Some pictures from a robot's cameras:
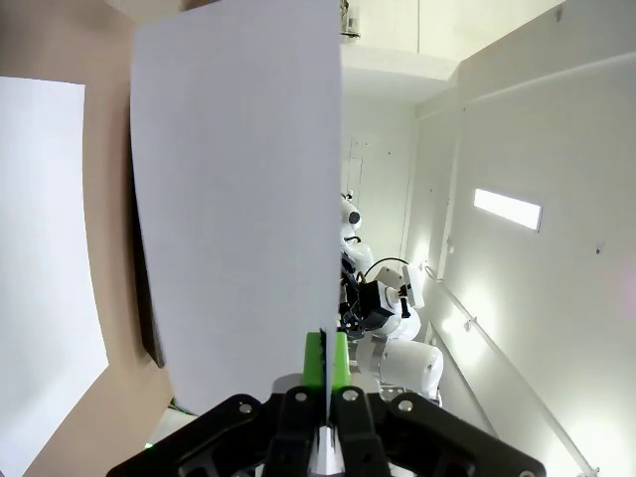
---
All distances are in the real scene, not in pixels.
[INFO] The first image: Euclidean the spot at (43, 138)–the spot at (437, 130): 4.55m
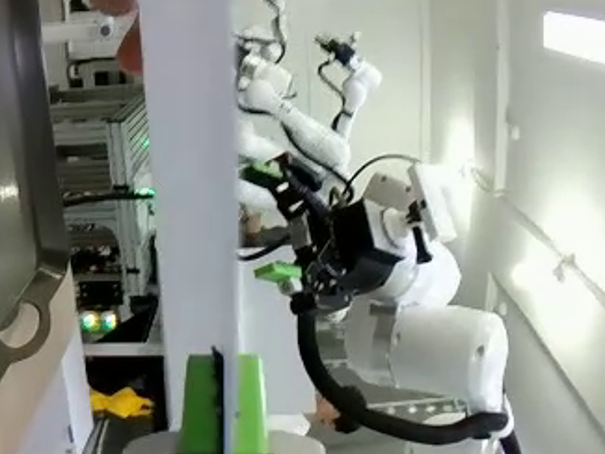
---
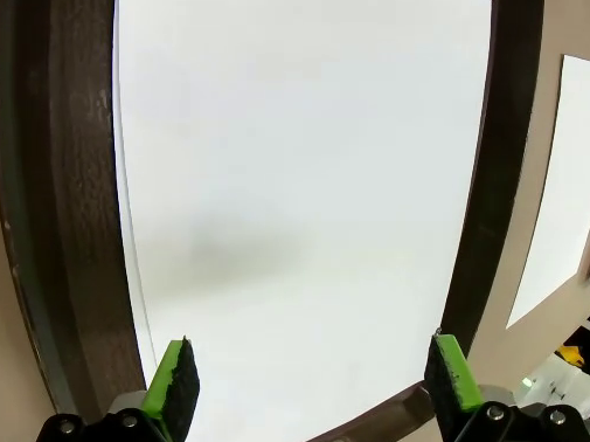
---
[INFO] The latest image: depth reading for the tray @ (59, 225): 0.14m
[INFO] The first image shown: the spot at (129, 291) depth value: 0.42m
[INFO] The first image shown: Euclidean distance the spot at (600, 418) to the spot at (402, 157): 4.36m
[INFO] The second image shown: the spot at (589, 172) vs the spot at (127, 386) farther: The spot at (589, 172)
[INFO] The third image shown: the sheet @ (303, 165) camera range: 0.19m
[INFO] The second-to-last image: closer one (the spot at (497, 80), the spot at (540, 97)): The spot at (540, 97)
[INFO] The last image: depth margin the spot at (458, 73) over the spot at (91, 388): 0.06m
